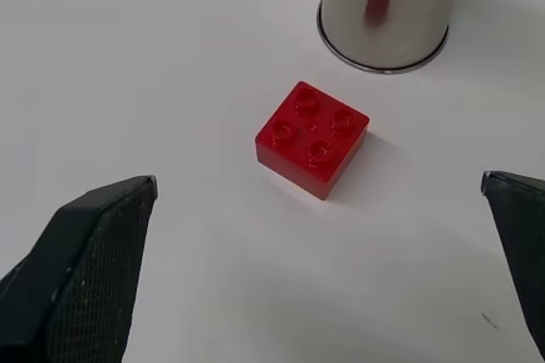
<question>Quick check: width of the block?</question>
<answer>~3.4 cm.</answer>
